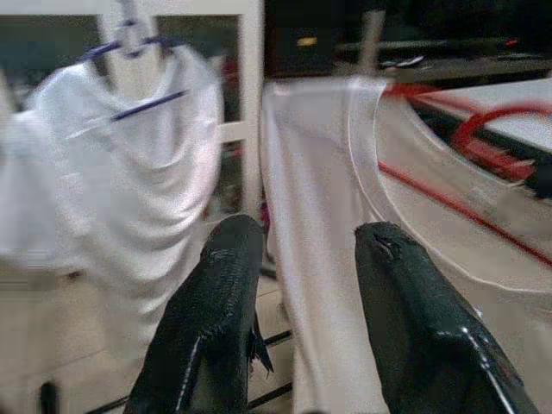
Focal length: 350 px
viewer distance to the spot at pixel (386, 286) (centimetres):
7
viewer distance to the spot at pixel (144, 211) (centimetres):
55
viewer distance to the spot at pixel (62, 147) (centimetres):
48
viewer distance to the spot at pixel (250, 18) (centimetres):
92
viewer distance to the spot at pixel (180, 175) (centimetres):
52
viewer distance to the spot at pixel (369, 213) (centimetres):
31
